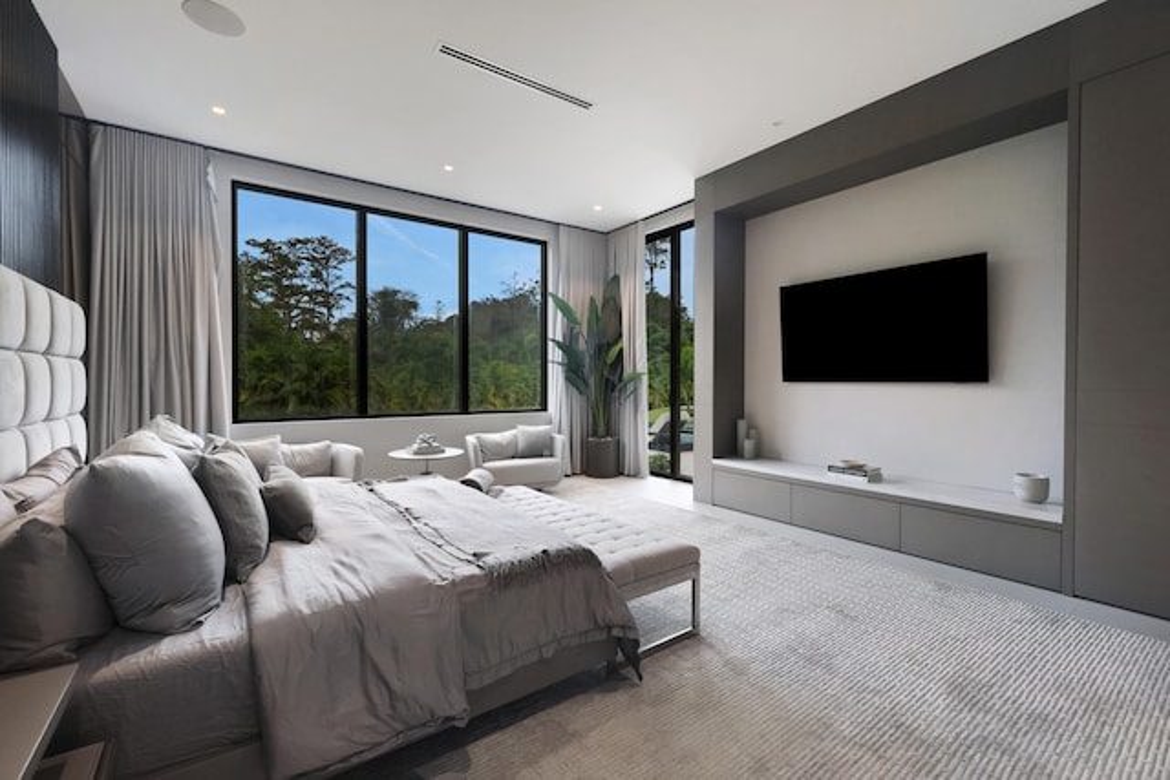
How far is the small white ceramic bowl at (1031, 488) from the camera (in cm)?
298.8
